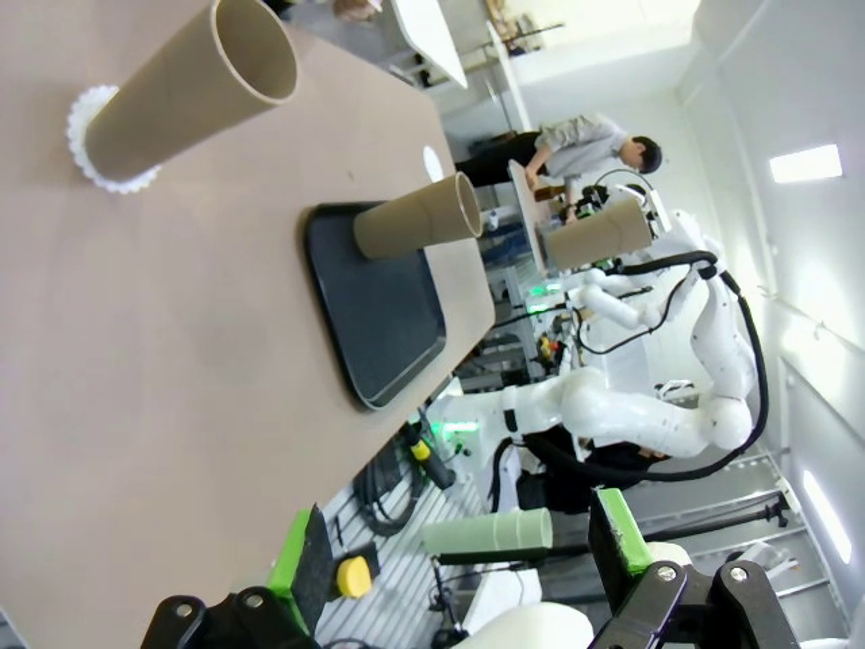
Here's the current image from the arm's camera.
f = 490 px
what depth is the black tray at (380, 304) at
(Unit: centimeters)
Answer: The black tray at (380, 304) sits 68.5 cm from the camera.
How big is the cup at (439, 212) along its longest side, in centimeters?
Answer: The real-world length of the cup at (439, 212) comes to approximately 17.1 cm.
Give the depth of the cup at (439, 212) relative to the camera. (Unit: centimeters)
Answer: The camera is separated from the cup at (439, 212) by 59.4 cm.
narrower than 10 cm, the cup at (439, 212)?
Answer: Yep
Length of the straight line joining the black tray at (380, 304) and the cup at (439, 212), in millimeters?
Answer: In the real scene, the black tray at (380, 304) and the cup at (439, 212) are separated by 163 mm, point to point.
